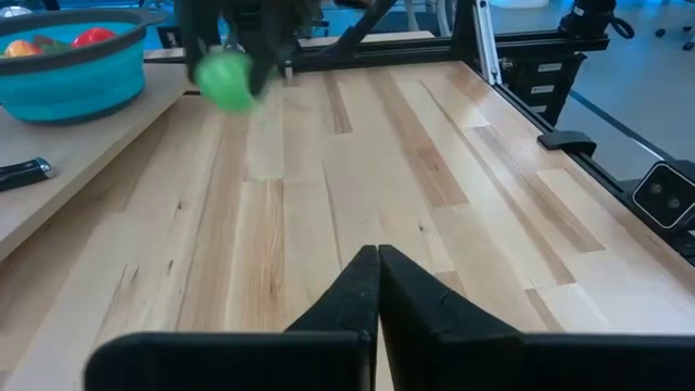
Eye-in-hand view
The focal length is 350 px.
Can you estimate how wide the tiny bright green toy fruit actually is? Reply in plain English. 3.6 centimeters wide.
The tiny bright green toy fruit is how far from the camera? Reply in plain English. Roughly 23.5 centimeters from the viewpoint.
